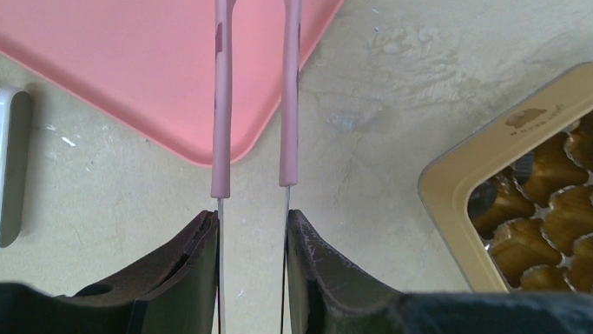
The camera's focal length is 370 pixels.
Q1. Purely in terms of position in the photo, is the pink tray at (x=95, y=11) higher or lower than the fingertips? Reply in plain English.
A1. The pink tray at (x=95, y=11) is higher in the photo.

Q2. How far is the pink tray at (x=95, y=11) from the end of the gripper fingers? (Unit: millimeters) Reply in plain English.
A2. 184mm, roughly.

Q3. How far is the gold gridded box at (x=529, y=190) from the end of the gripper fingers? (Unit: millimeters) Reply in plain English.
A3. 226mm, roughly.

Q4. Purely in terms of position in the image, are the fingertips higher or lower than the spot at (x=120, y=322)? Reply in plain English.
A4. In the image, the fingertips appear higher than the spot at (x=120, y=322).

